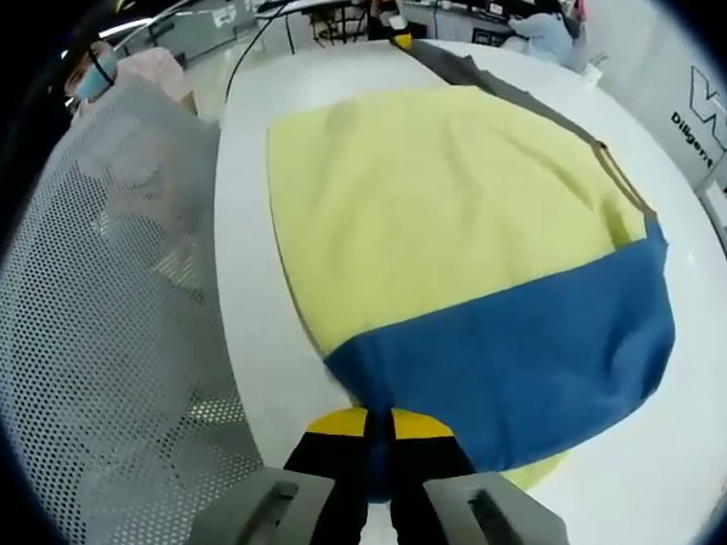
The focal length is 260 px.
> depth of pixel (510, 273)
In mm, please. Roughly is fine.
About 139 mm
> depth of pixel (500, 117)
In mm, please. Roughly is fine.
About 218 mm
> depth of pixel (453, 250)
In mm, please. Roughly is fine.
About 148 mm
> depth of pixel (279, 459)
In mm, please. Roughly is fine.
About 104 mm
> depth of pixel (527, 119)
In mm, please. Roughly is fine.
About 221 mm
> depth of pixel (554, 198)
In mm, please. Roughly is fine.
About 166 mm
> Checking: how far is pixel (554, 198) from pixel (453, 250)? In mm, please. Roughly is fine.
About 118 mm
